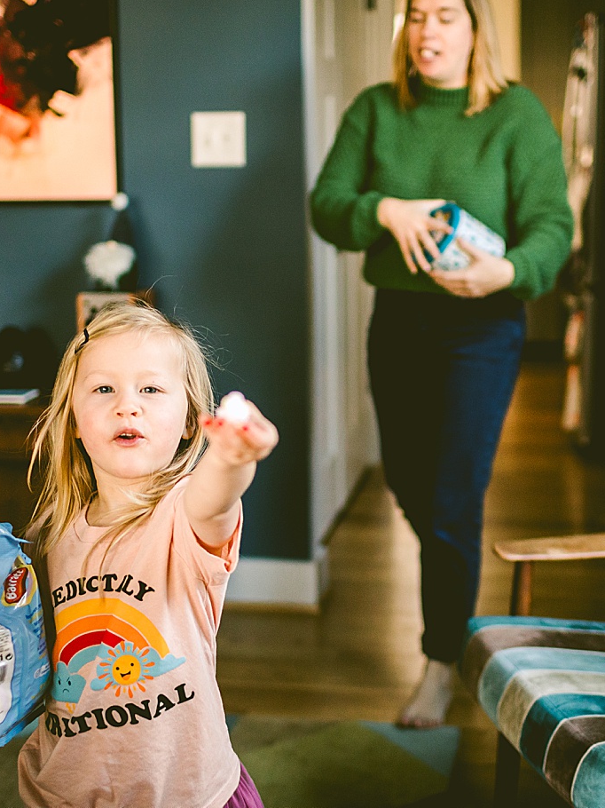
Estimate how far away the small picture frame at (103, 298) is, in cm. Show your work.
Endpoints: (77, 329), (136, 293)
Physical size ≈ 17.9 cm
Size in the image = √((136 − 77)² + (329 − 293)²) = 69 px
Focal length ≈ 940 px
Depth = focal length × physical size ÷ size in the image = 940 × 17.9 ÷ 69 = 243.9 cm
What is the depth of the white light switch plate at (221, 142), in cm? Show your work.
Endpoints: (218, 111), (218, 167)
Physical size ≈ 15.0 cm
Size in the image = 167 − 111 = 56 px
Depth = focal length × physical size ÷ size in the image = 940 × 15.0 ÷ 56 = 251.8 cm
